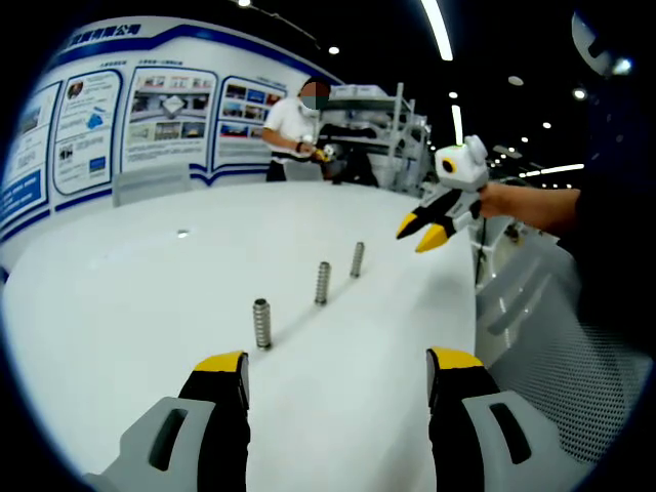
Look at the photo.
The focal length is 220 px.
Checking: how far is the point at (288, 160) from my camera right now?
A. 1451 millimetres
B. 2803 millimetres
A. 1451 millimetres
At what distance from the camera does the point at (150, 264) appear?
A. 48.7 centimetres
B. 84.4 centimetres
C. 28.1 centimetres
C. 28.1 centimetres
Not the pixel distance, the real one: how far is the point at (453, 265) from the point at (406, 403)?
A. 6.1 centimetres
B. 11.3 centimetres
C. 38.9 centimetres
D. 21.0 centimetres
C. 38.9 centimetres
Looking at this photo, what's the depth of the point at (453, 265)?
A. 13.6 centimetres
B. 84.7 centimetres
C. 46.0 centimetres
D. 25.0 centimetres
C. 46.0 centimetres
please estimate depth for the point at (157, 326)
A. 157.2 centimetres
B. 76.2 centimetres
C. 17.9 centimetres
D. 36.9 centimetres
C. 17.9 centimetres
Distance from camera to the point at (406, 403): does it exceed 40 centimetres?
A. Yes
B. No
B. No
